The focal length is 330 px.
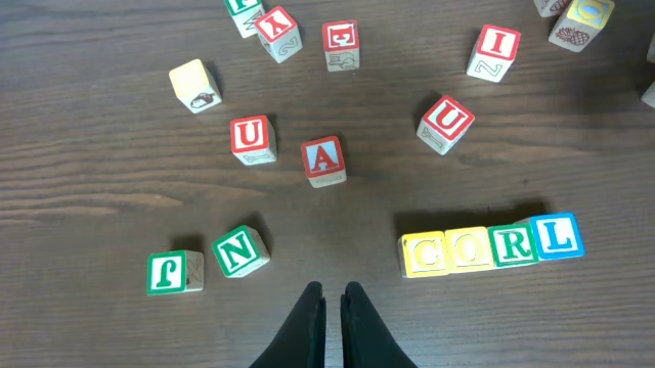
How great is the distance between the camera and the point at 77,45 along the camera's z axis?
0.353 m

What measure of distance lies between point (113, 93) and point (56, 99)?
0.201ft

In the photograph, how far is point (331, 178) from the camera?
0.266m

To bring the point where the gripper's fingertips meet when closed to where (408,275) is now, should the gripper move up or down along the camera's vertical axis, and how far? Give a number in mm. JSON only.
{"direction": "down", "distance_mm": 29}

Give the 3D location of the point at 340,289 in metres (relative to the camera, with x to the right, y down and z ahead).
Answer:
(0.008, 0.082, 0.260)

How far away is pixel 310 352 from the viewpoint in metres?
0.062

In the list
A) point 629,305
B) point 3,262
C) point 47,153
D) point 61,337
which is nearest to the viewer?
point 629,305

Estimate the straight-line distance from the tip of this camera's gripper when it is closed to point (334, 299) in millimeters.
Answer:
172

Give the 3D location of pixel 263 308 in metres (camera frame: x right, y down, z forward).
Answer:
(-0.052, 0.097, 0.261)

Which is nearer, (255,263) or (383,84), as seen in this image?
(255,263)

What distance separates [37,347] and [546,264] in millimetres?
410

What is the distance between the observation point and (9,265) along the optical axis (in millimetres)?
290

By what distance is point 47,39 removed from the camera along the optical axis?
0.359 meters

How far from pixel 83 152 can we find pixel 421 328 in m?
0.340

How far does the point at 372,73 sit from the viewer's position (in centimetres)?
30.9

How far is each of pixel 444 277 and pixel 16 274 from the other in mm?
363

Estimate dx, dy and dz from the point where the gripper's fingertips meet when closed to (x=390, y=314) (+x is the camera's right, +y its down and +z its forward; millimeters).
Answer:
(47, 65, 156)

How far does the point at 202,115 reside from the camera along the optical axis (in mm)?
314

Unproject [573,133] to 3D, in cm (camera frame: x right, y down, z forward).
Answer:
(20.4, -4.3, 27.6)

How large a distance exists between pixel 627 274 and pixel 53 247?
46.7 centimetres

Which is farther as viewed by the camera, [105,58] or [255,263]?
[105,58]

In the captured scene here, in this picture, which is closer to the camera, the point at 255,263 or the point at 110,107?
the point at 255,263

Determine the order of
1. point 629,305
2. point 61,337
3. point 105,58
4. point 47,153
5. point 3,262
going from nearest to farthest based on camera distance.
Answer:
point 629,305
point 61,337
point 3,262
point 47,153
point 105,58

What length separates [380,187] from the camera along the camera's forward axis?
10.97 inches

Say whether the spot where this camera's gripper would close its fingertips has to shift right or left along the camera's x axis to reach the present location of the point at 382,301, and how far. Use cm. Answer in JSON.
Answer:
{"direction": "right", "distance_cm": 4.1}

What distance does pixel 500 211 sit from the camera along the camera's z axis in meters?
0.264

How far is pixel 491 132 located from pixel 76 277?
14.82 inches
